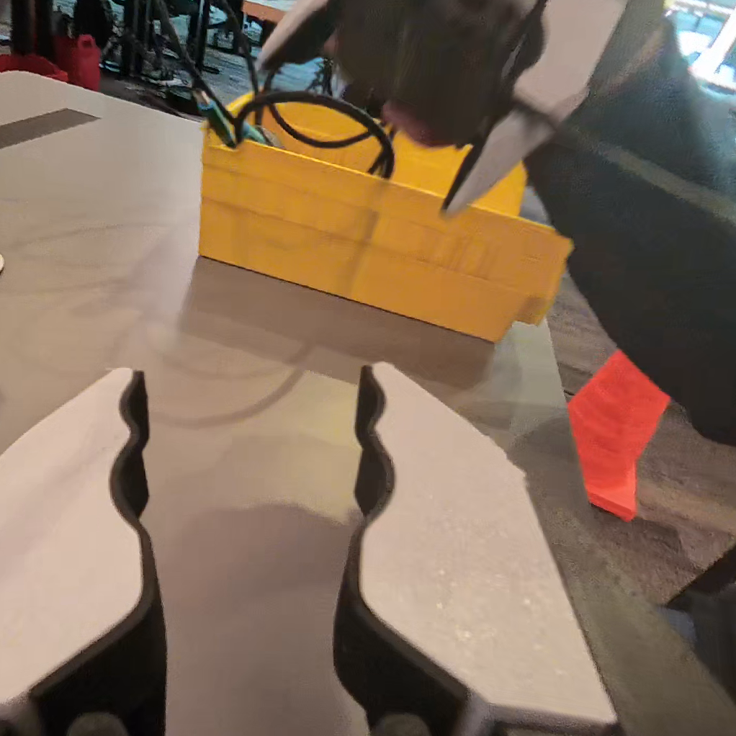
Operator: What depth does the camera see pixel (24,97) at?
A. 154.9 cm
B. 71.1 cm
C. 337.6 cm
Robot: B
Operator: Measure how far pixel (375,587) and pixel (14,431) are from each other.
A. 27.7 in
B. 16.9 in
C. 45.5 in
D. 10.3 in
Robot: D
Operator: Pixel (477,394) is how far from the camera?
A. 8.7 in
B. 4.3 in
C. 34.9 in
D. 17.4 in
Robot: D
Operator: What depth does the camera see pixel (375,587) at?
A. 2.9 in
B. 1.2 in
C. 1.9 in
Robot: A
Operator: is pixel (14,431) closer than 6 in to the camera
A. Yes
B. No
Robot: B
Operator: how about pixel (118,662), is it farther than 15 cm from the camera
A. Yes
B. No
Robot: B
